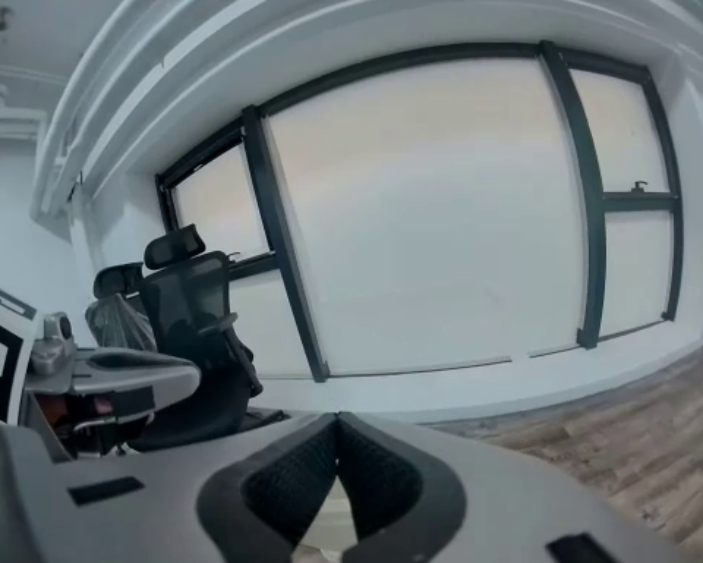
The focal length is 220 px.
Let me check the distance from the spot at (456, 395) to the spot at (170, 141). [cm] 221.4
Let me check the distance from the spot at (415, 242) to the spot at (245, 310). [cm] 117.6
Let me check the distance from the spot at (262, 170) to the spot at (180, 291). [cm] 78.3
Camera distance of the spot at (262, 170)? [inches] 44.6
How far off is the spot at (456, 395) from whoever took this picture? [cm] 96.9
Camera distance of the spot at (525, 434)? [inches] 27.1
